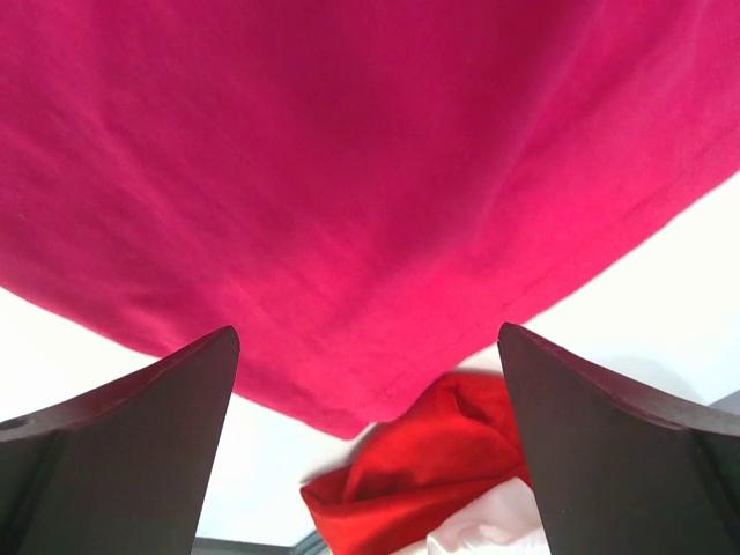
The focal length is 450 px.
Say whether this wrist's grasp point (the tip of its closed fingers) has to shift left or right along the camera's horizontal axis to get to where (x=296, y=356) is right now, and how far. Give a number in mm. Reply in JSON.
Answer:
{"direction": "left", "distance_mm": 33}

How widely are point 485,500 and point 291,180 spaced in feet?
0.68

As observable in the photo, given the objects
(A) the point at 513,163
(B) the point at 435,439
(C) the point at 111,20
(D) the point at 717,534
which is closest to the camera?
(D) the point at 717,534

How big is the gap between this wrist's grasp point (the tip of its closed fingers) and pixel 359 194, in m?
0.05

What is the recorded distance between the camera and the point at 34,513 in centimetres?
6.1

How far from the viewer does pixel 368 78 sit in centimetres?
13.0

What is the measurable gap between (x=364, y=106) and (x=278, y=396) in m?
0.14

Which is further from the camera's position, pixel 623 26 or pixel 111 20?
pixel 623 26

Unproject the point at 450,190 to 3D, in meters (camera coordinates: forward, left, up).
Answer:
(0.163, -0.029, 0.034)

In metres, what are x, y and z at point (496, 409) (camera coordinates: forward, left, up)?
(0.254, -0.071, -0.071)

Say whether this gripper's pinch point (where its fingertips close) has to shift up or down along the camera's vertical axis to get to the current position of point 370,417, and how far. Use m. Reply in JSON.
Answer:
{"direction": "down", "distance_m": 0.055}

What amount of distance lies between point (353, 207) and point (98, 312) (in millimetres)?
95

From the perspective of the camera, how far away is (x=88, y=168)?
12.9cm

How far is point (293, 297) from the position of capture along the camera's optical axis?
182mm

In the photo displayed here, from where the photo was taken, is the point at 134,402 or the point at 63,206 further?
the point at 63,206

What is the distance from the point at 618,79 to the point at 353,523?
0.883 ft

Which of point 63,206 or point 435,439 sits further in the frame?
point 435,439

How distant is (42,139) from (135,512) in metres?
0.10

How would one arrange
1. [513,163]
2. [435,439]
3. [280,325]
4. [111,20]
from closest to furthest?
[111,20], [513,163], [280,325], [435,439]

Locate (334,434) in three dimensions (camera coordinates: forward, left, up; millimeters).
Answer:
(249, 20, -83)

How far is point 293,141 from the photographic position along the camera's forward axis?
138mm

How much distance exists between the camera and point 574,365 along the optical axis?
0.339 ft

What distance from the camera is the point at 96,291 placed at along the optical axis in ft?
0.50

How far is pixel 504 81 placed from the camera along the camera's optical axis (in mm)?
139

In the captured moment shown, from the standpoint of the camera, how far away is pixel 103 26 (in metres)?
0.11

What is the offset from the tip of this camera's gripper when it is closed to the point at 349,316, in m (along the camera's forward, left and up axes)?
(0.047, 0.008, 0.003)

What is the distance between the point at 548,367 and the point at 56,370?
0.19 metres
